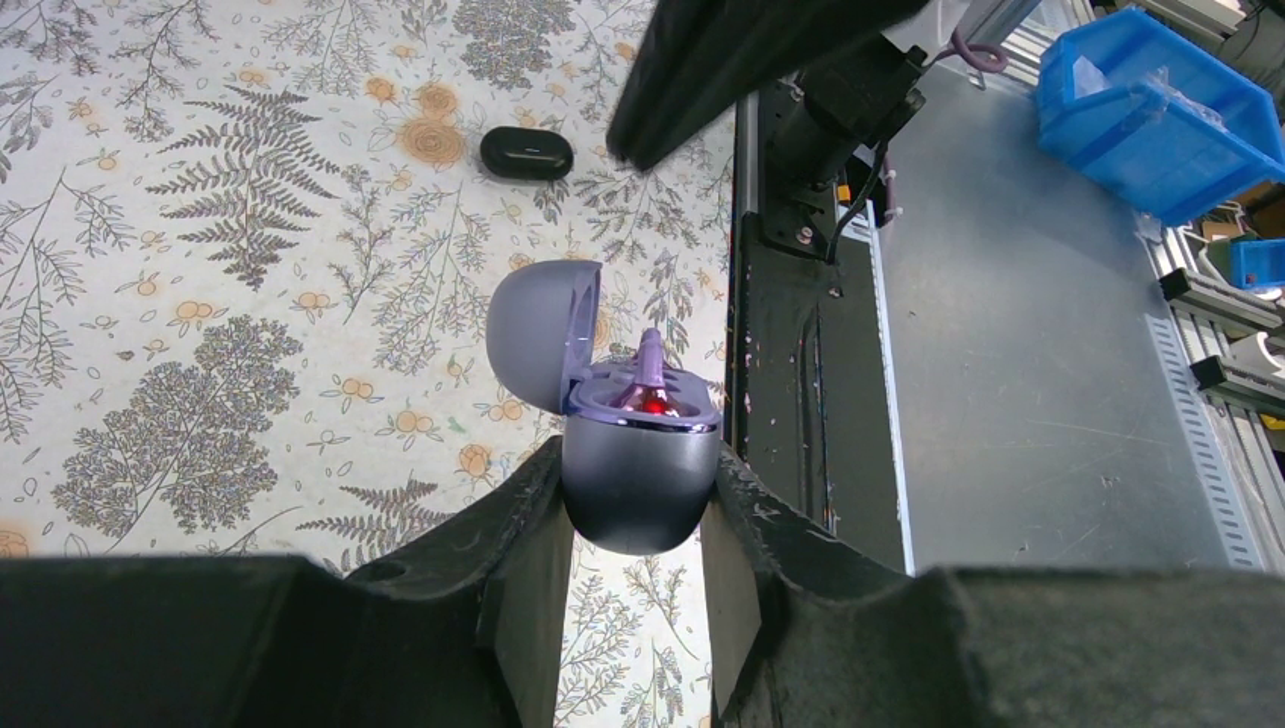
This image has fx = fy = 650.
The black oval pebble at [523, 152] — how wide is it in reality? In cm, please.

3.6

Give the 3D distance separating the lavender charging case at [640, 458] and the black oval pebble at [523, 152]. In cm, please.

40.0

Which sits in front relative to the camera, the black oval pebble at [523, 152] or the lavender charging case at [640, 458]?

lavender charging case

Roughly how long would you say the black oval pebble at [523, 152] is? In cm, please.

6.4

